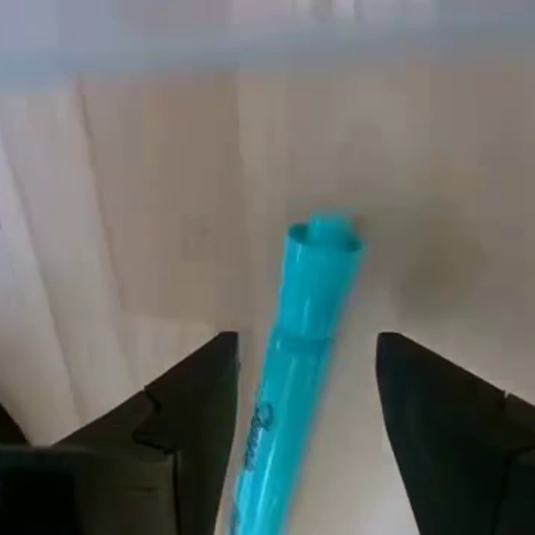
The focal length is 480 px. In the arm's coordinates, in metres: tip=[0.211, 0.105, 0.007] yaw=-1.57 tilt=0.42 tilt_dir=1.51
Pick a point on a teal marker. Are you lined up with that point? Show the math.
Teal marker: at (299, 364)
Spot straight below the gripper: (322, 342)
Gap right in the picture ≈ -0.005 m
Gap up in the picture ≈ -0.006 m
Picture right, in the arm's axes = (cos(yaw), sin(yaw)) = (cos(-1.57), sin(-1.57)) = (0.001, -1.000)
Picture up, in the arm's axes = (-sin(yaw), cos(yaw)) = (1.000, 0.001)
Move = gap right × picture right + gap up × picture up = -0.005 × (0.001, -1.000) + (-0.006) × (1.000, 0.001) = (-0.006, 0.005) m
Goal = tip + move = (0.211, 0.105) + (-0.006, 0.005) = (0.205, 0.110) m
Distance to move = √((-0.006)² + 0.005²) = 0.008 m
Lined up (within 0.02 m)? 0.008 < 0.02, so yes
